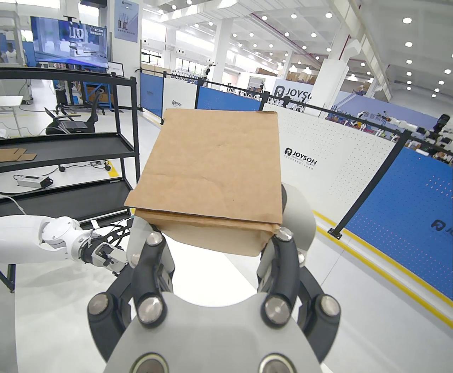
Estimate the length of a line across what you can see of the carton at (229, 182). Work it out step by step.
Real span: about 7.8 cm
Endpoints: (139, 180), (281, 184)
Apparent span = sqrt((281 - 139)^2 + (184 - 180)^2) = 142 px
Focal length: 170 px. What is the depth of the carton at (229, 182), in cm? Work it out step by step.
Distance = focal length * real span / apparent span = 170 * 7.8 / 142 = 9.3 cm
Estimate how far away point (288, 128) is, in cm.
167.7
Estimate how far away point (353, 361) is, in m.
0.89
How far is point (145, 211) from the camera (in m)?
0.09
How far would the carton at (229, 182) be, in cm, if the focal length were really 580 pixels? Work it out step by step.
Distance = focal length * real span / apparent span = 580 * 7.8 / 142 = 31.9 cm
